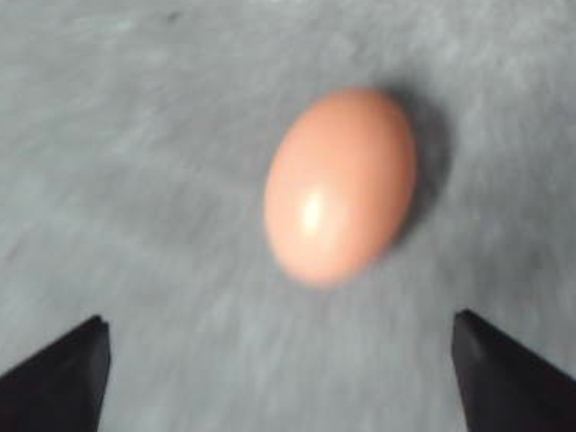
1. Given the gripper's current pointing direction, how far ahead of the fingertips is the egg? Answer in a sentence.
To be level with the egg, the gripper must still advance 3.1 inches.
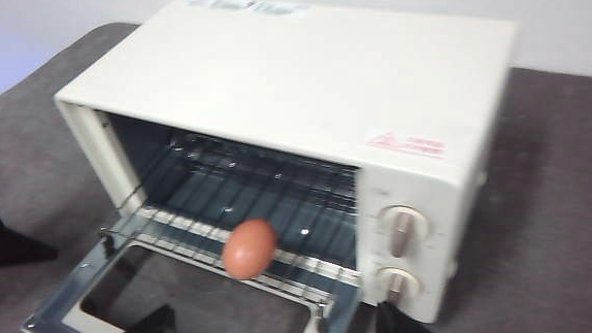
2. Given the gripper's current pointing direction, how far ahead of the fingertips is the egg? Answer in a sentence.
To be level with the egg, the gripper must still advance 10.4 inches.
